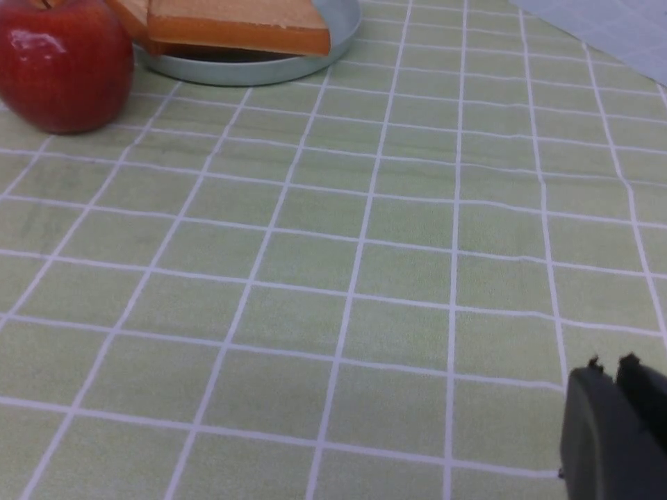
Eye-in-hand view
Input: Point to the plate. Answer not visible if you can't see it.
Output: (266, 69)
